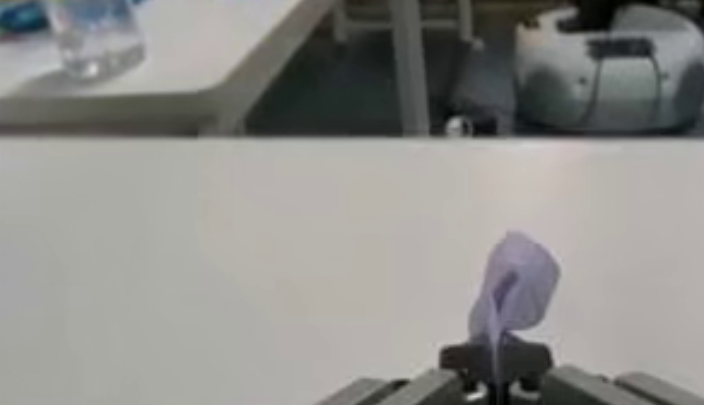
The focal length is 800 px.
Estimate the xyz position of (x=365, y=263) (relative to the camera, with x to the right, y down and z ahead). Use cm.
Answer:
(0.9, 3.3, 42.8)

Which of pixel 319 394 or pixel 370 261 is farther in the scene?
pixel 370 261

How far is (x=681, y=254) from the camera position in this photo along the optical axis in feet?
1.281

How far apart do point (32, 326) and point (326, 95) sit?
2354mm

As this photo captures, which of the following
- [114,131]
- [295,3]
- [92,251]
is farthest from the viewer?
[295,3]

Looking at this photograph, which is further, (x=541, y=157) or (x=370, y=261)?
(x=541, y=157)

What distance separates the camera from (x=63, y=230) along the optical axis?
50.8cm

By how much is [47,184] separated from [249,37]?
0.295 meters

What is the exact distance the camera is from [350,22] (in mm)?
3364

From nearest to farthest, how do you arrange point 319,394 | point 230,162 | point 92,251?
point 319,394 < point 92,251 < point 230,162

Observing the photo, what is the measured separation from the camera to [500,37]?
3046mm

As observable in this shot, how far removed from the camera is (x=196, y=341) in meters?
0.393

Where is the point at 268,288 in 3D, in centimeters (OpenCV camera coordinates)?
(-4.0, 4.4, 42.2)

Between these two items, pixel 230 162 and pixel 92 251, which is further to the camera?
pixel 230 162

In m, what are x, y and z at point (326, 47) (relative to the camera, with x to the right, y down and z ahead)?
(-0.080, -0.591, 3.160)

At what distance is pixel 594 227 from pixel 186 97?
0.383 m

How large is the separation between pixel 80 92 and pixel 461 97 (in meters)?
1.967

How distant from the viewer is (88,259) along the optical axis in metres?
0.473

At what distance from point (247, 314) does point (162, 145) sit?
22.7 centimetres

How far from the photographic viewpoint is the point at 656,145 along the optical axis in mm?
496

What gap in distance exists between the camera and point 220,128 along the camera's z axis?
0.702 m

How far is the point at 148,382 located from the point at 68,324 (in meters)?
0.071

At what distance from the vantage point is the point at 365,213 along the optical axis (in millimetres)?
473
